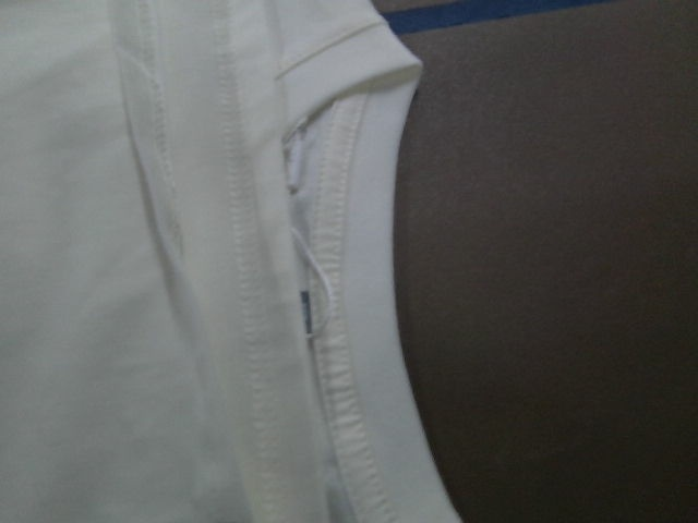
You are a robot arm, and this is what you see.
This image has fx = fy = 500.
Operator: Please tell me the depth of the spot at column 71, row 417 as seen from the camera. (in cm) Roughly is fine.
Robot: 16
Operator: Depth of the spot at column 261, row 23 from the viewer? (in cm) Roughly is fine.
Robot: 18
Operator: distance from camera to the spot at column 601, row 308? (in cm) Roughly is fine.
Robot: 17
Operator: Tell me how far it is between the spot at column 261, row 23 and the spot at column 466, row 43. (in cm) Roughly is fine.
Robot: 8
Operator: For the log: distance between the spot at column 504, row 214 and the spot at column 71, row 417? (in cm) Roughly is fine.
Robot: 16
